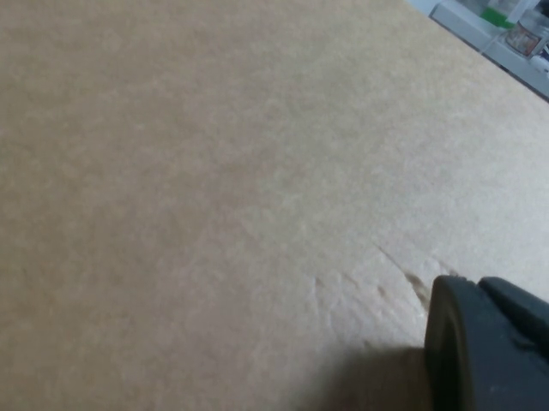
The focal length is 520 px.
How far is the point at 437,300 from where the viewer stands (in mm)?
112

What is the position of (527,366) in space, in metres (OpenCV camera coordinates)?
(0.040, 0.024, 0.081)

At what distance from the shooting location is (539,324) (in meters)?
0.09

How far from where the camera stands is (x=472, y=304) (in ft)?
0.34

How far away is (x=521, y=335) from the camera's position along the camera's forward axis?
0.09m

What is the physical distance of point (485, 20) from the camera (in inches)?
48.10

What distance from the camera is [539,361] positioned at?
0.273ft

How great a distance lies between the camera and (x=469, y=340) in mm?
87

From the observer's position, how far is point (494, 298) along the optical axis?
0.342ft

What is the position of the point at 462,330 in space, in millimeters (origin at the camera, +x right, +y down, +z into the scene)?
(33, 20, 90)

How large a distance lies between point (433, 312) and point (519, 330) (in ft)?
0.07

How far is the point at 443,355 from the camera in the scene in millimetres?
103

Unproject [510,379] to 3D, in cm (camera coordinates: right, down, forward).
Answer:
(3.6, 2.5, 7.7)
